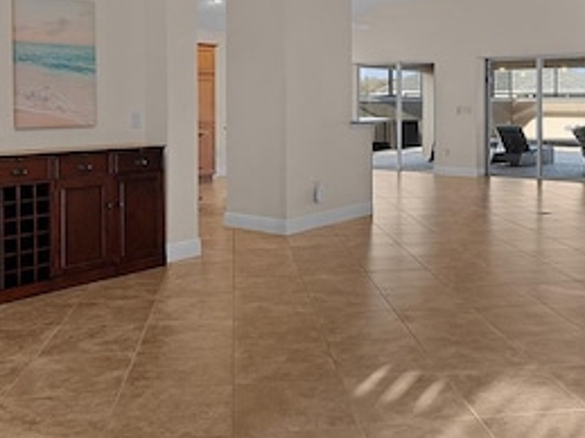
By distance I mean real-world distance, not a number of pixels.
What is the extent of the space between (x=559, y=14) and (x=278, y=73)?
5.89 m

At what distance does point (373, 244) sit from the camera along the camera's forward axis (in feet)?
20.4

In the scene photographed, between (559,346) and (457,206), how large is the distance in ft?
15.7

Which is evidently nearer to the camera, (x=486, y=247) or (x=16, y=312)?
(x=16, y=312)

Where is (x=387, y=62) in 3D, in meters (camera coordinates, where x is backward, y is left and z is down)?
(-12.49, -1.76, -2.90)

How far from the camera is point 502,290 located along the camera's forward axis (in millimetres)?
4703

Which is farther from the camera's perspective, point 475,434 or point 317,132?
point 317,132

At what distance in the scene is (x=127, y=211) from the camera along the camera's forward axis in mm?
5346

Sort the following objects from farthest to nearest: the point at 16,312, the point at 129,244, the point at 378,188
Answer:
the point at 378,188
the point at 129,244
the point at 16,312

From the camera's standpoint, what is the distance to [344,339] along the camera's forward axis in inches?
152

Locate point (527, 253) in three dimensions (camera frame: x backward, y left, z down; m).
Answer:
(-5.73, -1.96, 0.28)

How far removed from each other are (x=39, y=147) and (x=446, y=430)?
11.4ft

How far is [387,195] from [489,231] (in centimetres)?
284

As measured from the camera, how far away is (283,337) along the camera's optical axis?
3943mm

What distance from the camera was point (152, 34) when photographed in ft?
17.9

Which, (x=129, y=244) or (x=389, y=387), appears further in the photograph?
(x=129, y=244)

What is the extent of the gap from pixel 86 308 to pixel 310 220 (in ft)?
9.22

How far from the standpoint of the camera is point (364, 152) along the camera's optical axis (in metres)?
7.61

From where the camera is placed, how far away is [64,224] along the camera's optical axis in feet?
16.4

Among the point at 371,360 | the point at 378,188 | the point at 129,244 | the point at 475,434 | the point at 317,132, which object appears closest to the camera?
the point at 475,434

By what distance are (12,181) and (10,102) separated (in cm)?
56

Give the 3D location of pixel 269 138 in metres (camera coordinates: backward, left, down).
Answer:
(-6.74, 0.20, -0.79)

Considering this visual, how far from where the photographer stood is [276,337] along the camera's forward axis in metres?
3.95
